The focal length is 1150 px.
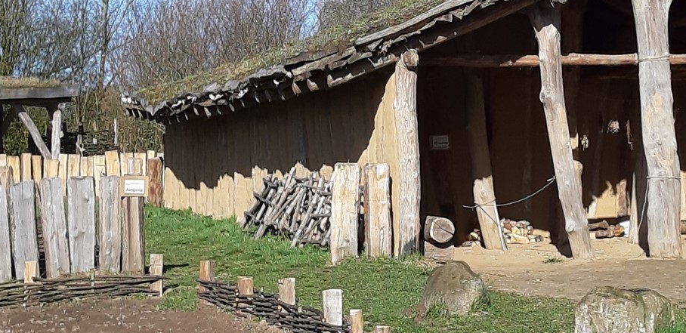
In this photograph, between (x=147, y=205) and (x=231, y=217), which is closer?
(x=231, y=217)

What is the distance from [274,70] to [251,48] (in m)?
21.5

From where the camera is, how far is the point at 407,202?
13815 mm

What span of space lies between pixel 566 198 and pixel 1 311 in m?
7.38

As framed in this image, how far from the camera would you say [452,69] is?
1761 cm

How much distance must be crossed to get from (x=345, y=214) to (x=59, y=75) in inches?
814

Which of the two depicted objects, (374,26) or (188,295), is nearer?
(188,295)

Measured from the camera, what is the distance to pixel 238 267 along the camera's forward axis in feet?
46.7

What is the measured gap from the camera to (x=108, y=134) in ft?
112

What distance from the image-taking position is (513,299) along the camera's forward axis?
11111 mm

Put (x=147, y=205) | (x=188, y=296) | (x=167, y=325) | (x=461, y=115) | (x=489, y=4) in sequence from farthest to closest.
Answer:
(x=147, y=205), (x=461, y=115), (x=489, y=4), (x=188, y=296), (x=167, y=325)

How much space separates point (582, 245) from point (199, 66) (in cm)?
2211

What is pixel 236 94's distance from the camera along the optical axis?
1603 cm

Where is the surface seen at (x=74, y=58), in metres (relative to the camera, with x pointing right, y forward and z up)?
(-7.63, 33.17, 3.09)

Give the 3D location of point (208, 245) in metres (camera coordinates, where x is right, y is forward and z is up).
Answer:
(-1.95, 16.99, -1.15)

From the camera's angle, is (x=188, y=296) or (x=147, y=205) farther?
(x=147, y=205)

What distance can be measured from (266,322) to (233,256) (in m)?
6.11

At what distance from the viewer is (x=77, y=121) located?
3378cm

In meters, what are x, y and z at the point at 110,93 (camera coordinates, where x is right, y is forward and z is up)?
(-6.89, 34.59, 2.19)

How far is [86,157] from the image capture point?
2268cm

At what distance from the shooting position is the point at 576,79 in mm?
17325

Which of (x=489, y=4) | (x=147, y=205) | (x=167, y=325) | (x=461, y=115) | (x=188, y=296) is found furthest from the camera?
(x=147, y=205)

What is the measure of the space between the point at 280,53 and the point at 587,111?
500 centimetres
